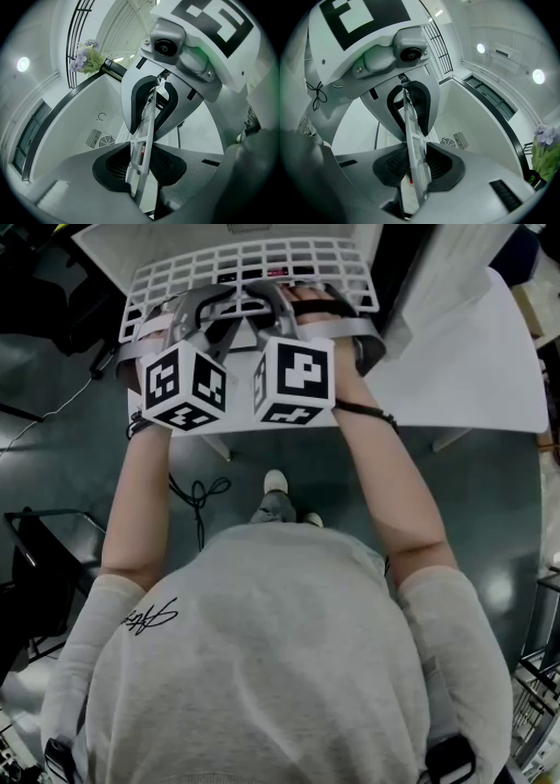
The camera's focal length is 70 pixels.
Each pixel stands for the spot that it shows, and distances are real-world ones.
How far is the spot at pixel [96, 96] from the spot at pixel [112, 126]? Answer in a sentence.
The direct distance between the spot at pixel [96, 96] and the spot at pixel [112, 126] works out to 7.4 inches.
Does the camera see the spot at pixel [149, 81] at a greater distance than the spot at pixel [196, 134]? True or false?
False.
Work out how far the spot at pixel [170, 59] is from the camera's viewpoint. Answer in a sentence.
The distance between the camera and the spot at pixel [170, 59] comes out to 2.5 inches.
